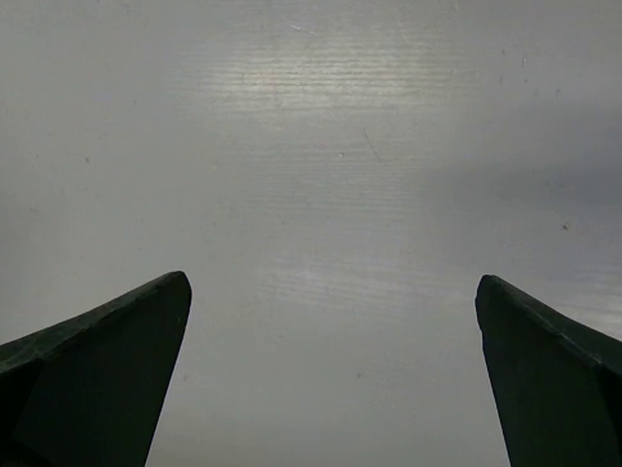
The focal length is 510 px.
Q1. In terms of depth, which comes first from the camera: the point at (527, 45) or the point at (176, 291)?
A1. The point at (176, 291).

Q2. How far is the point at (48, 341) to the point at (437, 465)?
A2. About 30.2 centimeters.

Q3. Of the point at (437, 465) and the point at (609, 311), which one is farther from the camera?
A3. The point at (437, 465).

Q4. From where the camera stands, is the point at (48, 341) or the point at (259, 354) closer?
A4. The point at (48, 341).

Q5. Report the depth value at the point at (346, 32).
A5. About 26.5 centimeters.

